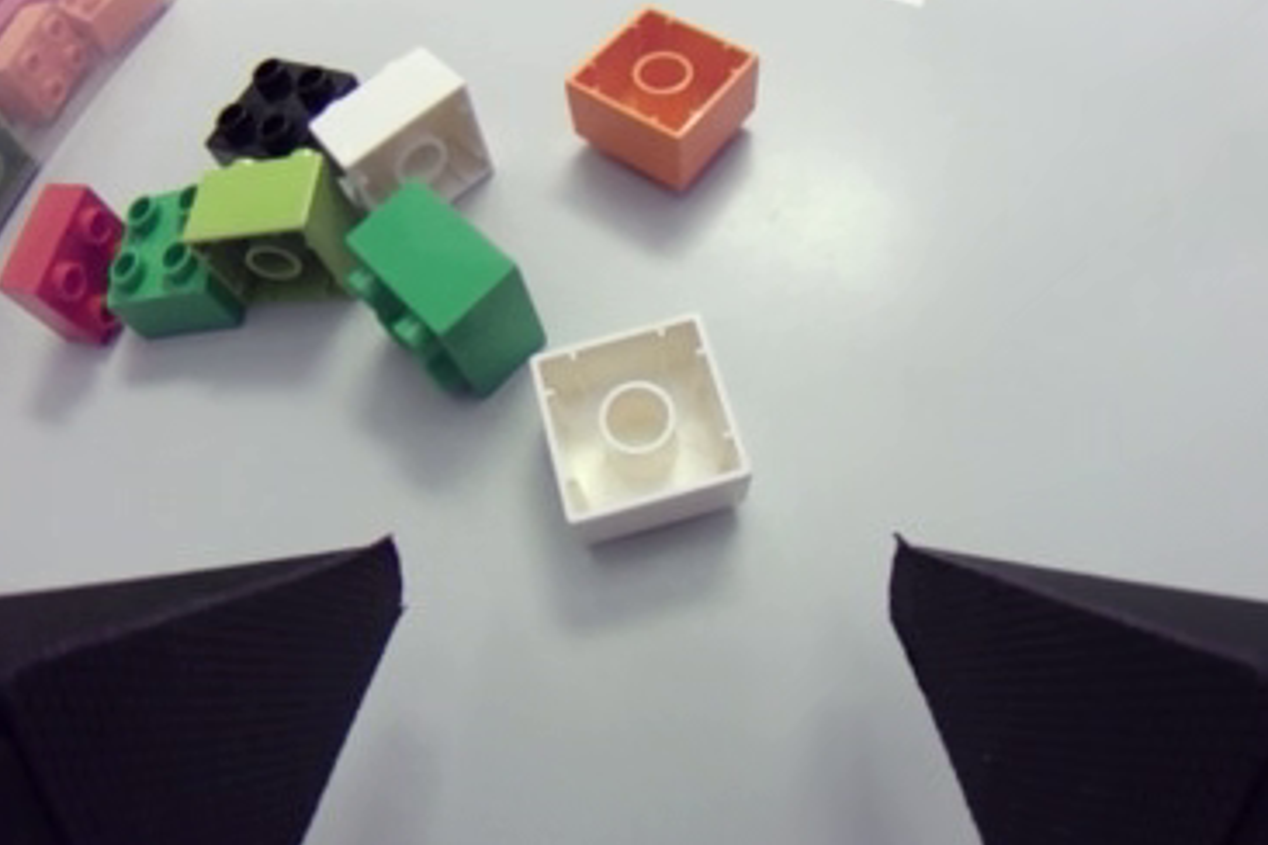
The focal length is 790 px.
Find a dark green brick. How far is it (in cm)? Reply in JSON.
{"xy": [445, 289], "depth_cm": 13.6}
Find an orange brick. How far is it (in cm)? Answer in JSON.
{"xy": [659, 91], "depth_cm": 16.4}
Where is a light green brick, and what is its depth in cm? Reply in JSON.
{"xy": [226, 247], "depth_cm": 15.8}
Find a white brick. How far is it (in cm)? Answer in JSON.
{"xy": [632, 427], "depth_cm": 14.3}
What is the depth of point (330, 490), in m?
0.155
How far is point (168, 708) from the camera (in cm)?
5.3
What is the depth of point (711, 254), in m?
0.172
